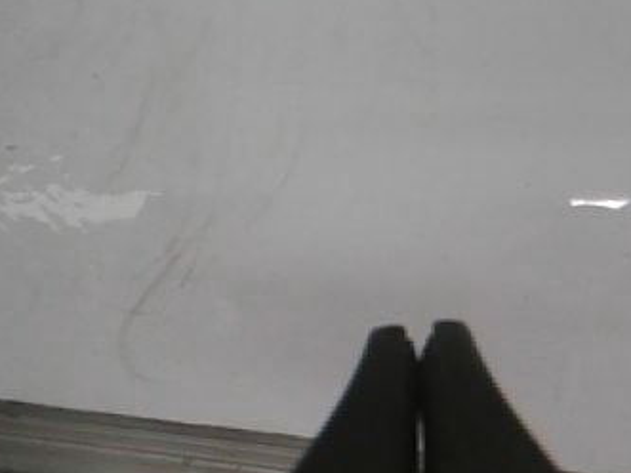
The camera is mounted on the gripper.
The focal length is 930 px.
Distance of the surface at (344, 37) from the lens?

It's roughly 231 mm from the lens.

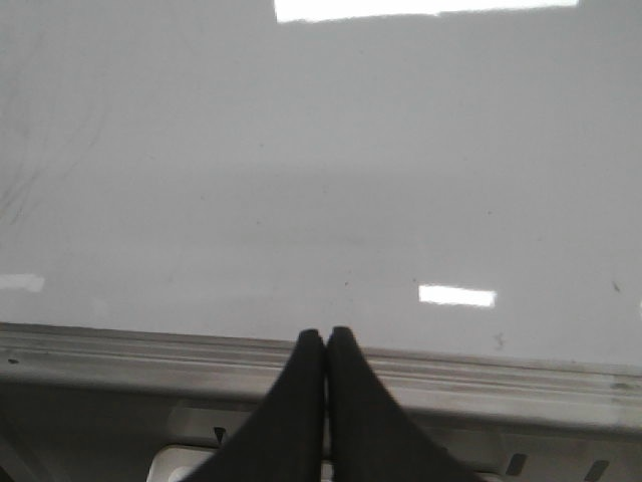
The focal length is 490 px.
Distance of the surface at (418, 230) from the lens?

It's roughly 167 mm from the lens.

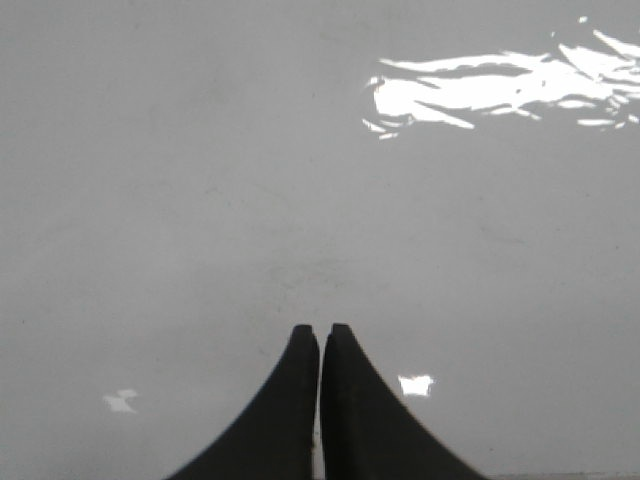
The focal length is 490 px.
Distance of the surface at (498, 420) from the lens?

It's roughly 174 mm from the lens.

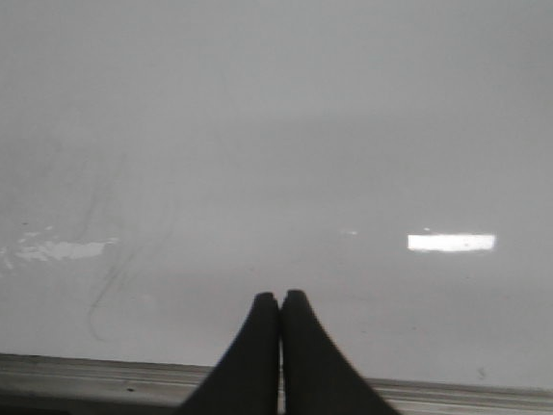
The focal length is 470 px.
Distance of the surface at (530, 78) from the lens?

It's roughly 202 mm from the lens.

